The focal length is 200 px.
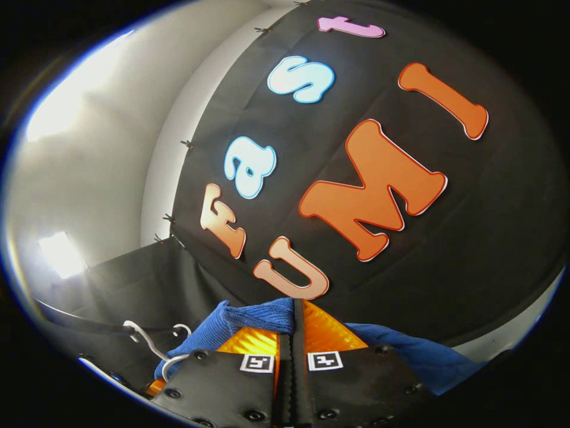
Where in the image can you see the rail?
(78, 324)

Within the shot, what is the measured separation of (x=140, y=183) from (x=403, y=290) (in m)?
2.812

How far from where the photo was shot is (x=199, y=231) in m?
0.954

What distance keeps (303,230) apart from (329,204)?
13.9cm

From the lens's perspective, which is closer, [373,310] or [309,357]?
[309,357]

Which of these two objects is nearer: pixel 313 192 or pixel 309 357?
pixel 309 357

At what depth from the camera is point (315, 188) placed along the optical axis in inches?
22.45

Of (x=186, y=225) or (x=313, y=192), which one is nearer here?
(x=313, y=192)

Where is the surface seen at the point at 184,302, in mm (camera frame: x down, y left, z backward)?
(590, 598, -905)

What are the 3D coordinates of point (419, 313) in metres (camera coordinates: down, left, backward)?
(0.438, -0.528, -0.507)

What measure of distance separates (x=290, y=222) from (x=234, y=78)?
2.591ft

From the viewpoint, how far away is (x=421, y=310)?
499mm

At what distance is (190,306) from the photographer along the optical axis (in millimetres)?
900

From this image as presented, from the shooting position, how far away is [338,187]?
1.749 feet

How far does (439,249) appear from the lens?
1.402 ft

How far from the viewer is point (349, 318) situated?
651 millimetres

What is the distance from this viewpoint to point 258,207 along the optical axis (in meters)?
0.711

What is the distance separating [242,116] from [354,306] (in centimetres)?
96.4

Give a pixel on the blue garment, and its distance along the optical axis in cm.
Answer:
[253,318], 10.1 cm
